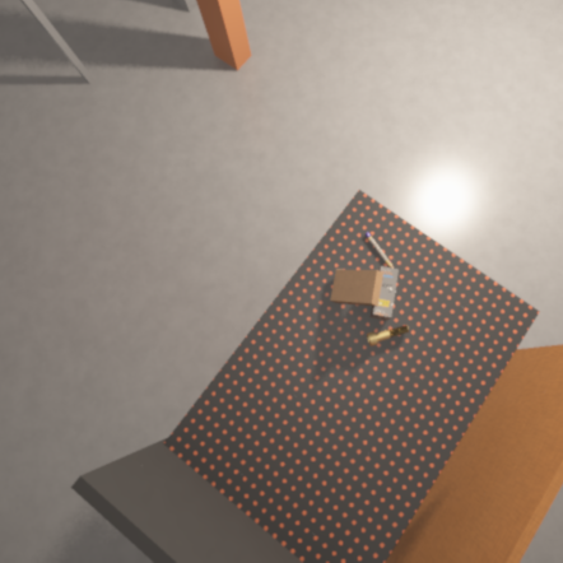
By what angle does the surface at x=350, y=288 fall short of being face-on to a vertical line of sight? 38°
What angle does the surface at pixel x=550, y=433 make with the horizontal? 90°
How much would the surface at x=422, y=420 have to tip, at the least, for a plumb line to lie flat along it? 90°
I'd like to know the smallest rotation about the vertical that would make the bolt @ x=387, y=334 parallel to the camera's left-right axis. 15°
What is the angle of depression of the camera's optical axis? 78°
